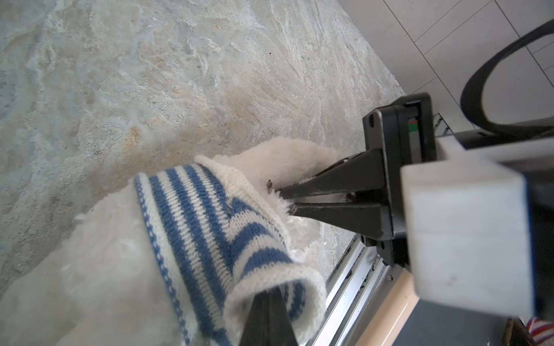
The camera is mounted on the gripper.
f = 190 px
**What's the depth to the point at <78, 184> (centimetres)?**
21.2cm

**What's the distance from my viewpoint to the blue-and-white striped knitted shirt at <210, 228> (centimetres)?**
10.9cm

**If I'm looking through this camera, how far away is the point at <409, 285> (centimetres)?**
29.5cm

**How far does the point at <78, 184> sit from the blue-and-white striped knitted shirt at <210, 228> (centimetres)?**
20.5cm

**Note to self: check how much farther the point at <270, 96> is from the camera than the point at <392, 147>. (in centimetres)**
22.4cm

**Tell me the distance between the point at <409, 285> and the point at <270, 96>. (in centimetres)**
35.8cm

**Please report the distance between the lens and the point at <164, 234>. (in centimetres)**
10.5cm

